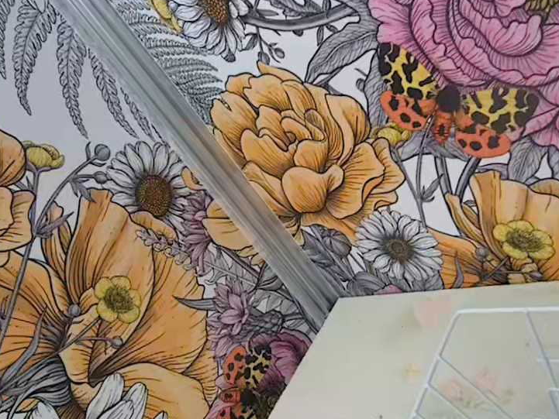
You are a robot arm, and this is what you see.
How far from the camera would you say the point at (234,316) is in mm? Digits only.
769
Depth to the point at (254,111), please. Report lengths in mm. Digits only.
687
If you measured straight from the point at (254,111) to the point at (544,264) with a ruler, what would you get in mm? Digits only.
387
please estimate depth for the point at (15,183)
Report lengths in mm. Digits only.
624
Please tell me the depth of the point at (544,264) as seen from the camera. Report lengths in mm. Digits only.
577
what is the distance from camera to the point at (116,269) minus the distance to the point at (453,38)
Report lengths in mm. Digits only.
193
